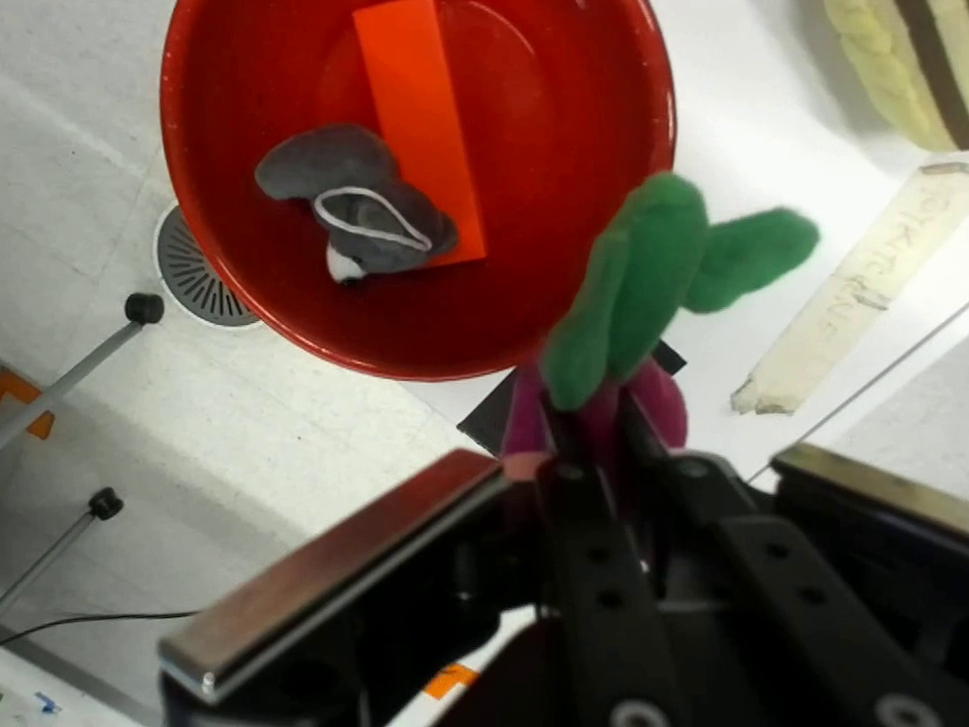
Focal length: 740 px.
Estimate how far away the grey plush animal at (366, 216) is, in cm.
23.8
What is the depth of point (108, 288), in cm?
134.8
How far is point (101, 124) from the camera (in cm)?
121.7
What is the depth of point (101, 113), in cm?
120.9
